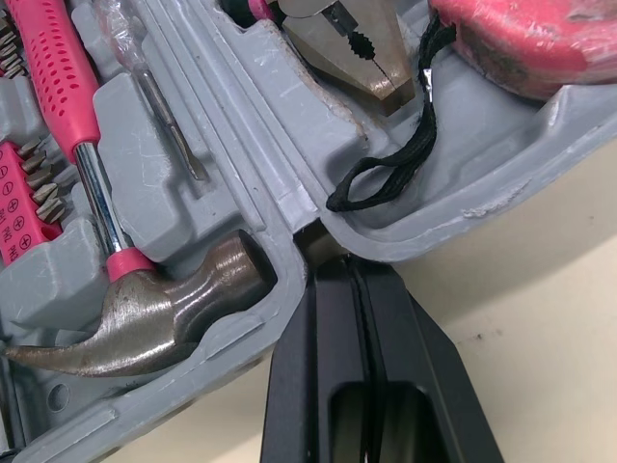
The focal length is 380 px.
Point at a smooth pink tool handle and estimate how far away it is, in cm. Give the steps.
Pixel: (63, 76)
Edges: (34, 83), (90, 65)
Apparent size = sqrt((90 - 34)^2 + (83 - 65)^2) = 59 px
True size: about 2.0 cm
Depth = focal length * true size / apparent size = 380 * 2.0 / 59 = 12.9 cm
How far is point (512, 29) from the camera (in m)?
0.082
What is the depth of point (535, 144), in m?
0.077
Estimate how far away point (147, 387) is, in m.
0.091
